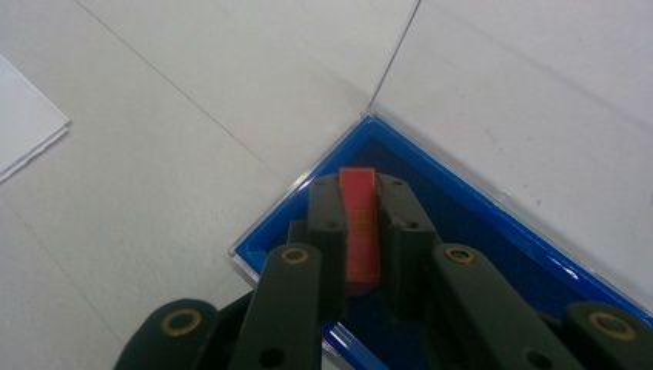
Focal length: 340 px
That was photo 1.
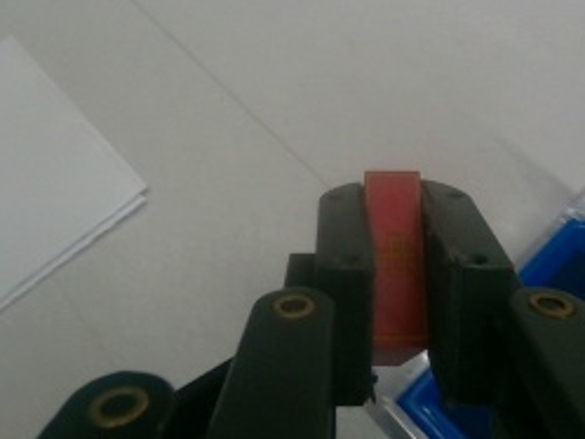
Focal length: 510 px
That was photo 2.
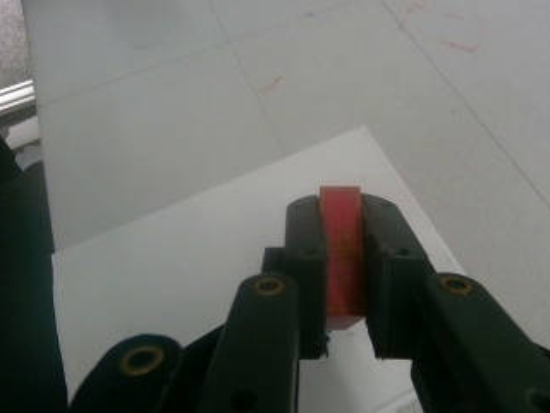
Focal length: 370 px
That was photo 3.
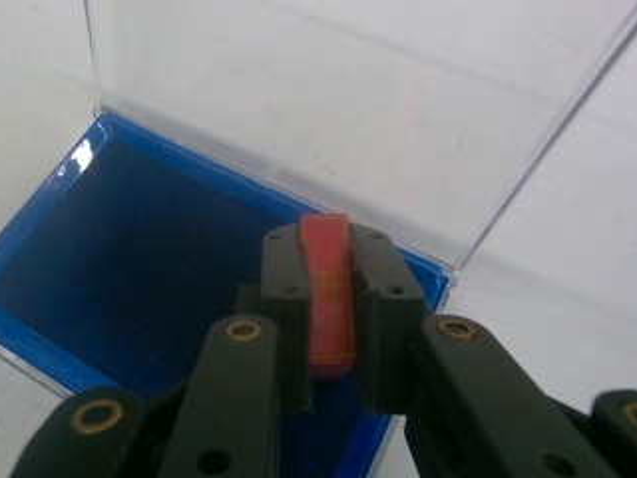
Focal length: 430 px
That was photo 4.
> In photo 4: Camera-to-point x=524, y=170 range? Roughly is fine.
~7 inches
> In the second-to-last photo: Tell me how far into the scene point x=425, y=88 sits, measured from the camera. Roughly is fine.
~7 inches
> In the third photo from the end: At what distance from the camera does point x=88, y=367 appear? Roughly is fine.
~7 inches
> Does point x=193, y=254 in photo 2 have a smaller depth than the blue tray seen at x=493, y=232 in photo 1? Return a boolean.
False
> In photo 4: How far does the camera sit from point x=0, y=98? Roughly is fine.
~7 inches
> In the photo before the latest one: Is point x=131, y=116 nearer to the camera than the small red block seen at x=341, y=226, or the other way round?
The small red block seen at x=341, y=226
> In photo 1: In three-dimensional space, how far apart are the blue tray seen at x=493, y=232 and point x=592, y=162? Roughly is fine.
~3 inches
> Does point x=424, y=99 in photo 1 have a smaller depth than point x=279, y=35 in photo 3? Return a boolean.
True
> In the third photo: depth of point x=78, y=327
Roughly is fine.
~6 inches
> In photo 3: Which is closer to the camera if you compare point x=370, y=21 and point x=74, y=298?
Point x=74, y=298
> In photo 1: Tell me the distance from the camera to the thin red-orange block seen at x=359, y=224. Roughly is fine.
~4 inches
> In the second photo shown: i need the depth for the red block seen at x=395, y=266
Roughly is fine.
~4 inches
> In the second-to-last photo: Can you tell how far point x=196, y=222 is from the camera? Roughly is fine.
~6 inches
